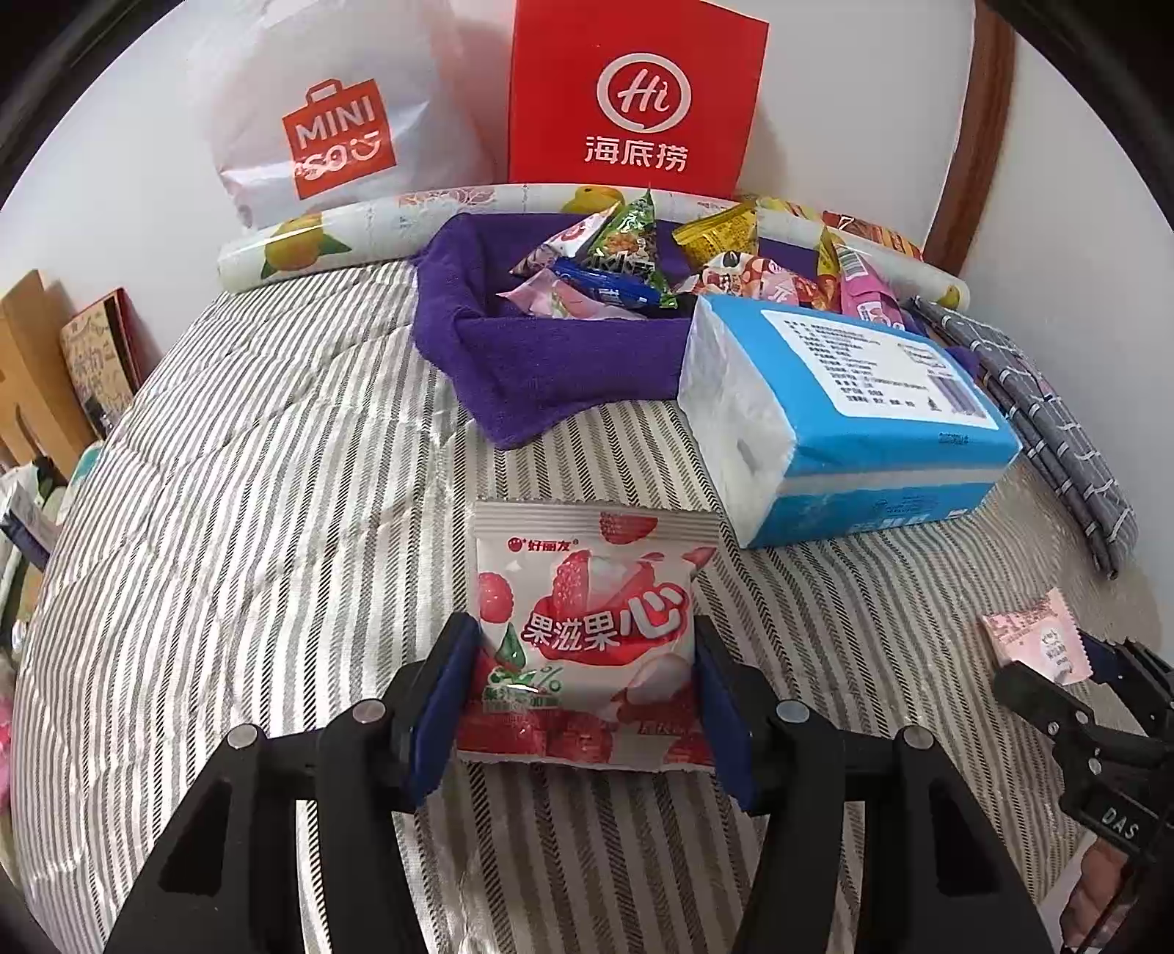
* **the strawberry snack pack width estimate:** 2.0 inches
* **camera-nearest of the blue box and the purple towel:** The blue box
